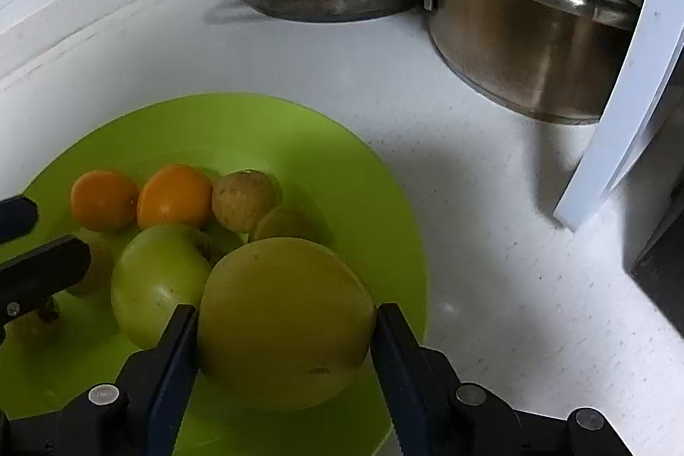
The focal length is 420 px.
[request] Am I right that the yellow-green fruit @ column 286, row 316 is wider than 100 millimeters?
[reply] No
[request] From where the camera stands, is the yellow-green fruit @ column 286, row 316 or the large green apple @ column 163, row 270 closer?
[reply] Looking at the yellow-green fruit @ column 286, row 316 and the large green apple @ column 163, row 270, the camera sits closer to the yellow-green fruit.
